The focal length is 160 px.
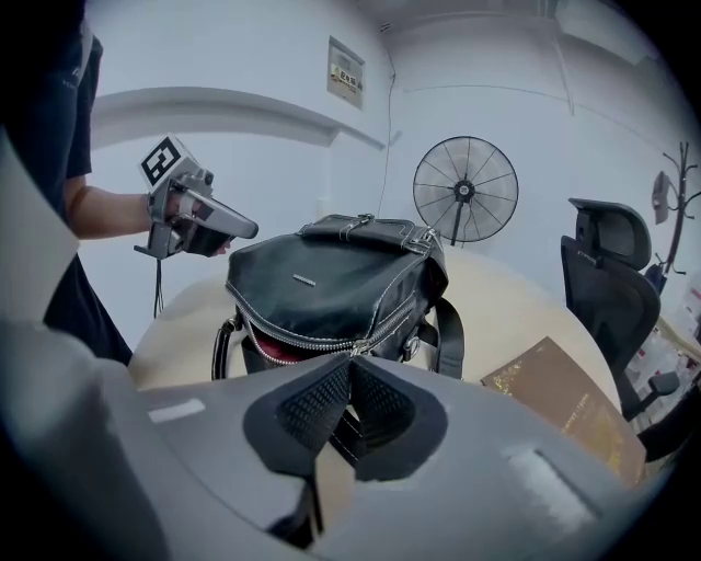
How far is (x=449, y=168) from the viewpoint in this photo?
39.19 inches

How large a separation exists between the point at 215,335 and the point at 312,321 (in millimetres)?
205

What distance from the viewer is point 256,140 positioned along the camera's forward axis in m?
0.674

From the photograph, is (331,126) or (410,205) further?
(410,205)

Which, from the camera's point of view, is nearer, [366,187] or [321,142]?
[321,142]

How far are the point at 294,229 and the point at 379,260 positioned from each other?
39.76 inches

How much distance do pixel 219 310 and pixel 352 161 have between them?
4.564 feet

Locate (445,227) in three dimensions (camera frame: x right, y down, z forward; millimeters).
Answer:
(772, -387, 1224)

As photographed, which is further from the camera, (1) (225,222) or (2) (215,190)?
(2) (215,190)

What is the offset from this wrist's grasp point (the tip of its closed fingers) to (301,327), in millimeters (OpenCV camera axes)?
(-32, -11, 19)

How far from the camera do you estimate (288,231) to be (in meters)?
1.041

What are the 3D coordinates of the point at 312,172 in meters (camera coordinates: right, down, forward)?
(-0.266, -0.709, 1.031)

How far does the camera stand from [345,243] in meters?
0.248

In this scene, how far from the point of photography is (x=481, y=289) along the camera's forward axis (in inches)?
12.33

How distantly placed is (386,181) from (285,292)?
168.4cm

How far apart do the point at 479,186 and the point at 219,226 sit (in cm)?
145.7

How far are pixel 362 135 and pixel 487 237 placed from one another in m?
1.297

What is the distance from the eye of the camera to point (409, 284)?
0.515 ft

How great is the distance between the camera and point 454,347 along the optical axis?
0.167 meters

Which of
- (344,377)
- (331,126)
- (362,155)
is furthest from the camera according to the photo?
(362,155)

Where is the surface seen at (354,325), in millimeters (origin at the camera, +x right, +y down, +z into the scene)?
(2, 38, 120)

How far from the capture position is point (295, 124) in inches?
31.17

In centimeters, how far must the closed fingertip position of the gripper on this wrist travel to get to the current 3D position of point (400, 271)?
9.1

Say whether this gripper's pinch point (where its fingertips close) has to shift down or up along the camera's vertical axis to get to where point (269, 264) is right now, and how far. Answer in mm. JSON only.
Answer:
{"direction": "up", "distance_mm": 66}

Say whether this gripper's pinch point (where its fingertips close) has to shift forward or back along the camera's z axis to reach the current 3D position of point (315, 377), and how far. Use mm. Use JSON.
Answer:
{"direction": "back", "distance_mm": 30}

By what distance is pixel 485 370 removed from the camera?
15.5 centimetres

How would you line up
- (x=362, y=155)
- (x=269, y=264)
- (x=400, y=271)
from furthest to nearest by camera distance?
(x=362, y=155) → (x=269, y=264) → (x=400, y=271)
